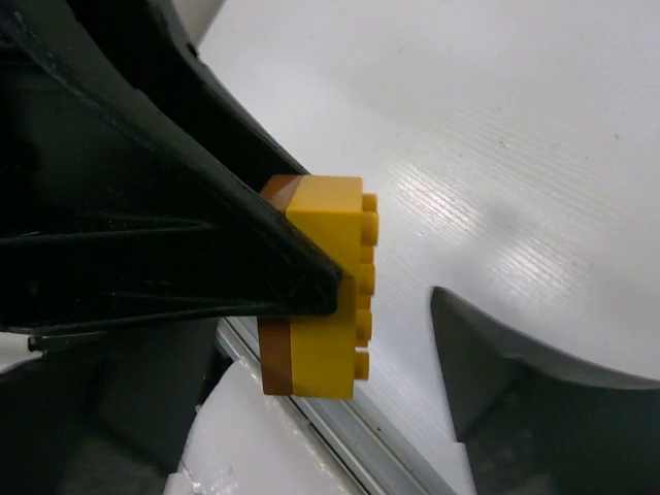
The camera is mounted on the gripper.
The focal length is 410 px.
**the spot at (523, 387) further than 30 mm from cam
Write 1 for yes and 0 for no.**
1

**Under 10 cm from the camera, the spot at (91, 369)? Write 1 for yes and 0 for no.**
1

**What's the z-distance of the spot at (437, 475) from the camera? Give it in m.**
0.311 m.

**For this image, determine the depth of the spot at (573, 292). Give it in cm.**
28.5 cm.

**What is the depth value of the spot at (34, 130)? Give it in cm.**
8.5 cm.

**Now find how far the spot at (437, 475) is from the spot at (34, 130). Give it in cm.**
33.5 cm.

